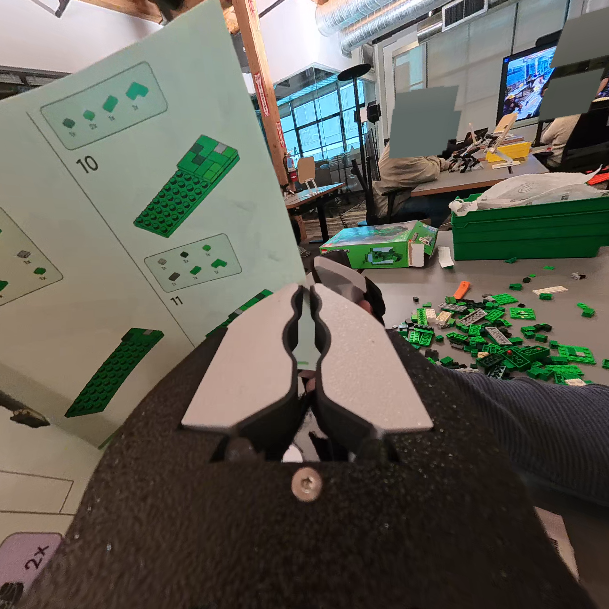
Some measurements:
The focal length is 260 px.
Point [207, 56] is at a depth of 98 mm.
The direct distance between the grey table at [412, 284] and the dark sleeve at [529, 430] works out to 453 mm.
The distance between the camera and the grey table at [412, 284] comes out to 636 mm.
In this image, the depth of point [12, 267] is roughly 123 mm.
From the camera's viewpoint, the farther of the green set box at [379, 247] and the pale green instruction booklet at [147, 197] is the green set box.
Judging by eye, the dark sleeve at [529, 430] is 217 mm from the camera.
The distance between the lens and the green bin at [529, 227] is 576 mm.
The distance between the lens and the orange brick separator at [461, 288] is 548 mm.
